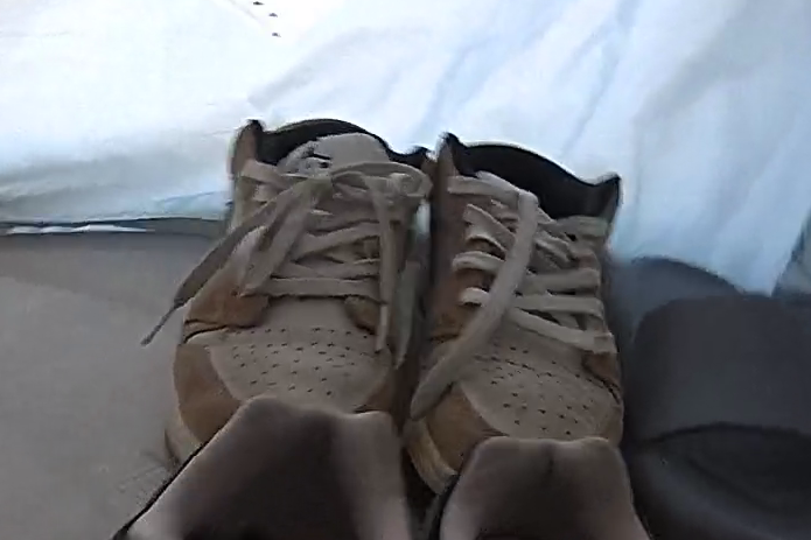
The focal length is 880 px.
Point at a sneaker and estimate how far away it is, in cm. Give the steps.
Position in the image: (521, 349)
Edge pixels: (429, 312), (609, 331)
Span in the image = √((609 - 429)² + (331 - 312)²) = 181 px
Real span ≈ 7.5 cm
Depth = focal length × real span / span in the image = 880 × 7.5 / 181 = 36.5 cm
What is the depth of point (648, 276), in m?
0.490
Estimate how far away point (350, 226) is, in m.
0.358
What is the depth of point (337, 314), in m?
0.337
